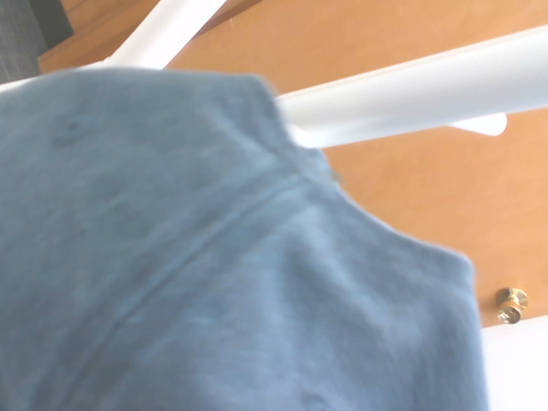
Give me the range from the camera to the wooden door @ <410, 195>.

~1.32 m

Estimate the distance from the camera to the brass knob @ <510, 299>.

~1.27 m

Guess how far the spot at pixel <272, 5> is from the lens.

~1.37 m

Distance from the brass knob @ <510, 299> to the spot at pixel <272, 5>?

~0.67 m

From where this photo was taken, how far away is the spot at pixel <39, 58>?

~1.81 m

